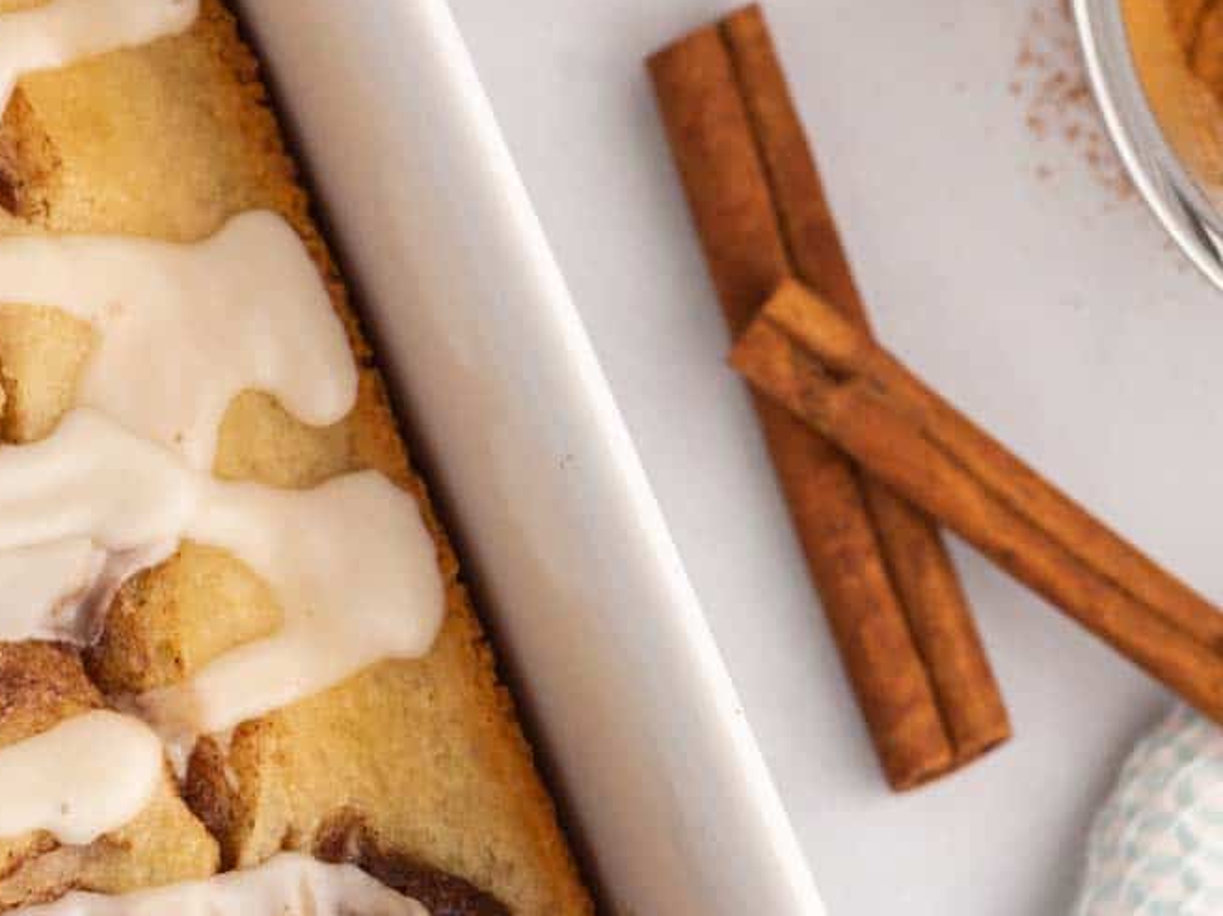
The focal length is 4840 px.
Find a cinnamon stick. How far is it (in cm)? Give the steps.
Pixel: (812, 473)
Opposite edges: (698, 32), (946, 769)
Size in pixels = sqrt((946 - 698)^2 + (769 - 32)^2) = 778 px
True size ≈ 8.3 cm
Depth = focal length * true size / size in pixels = 4840 * 8.3 / 778 = 51.6 cm
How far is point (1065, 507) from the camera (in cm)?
51.9
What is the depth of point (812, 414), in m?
0.51
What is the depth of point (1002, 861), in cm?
52.5
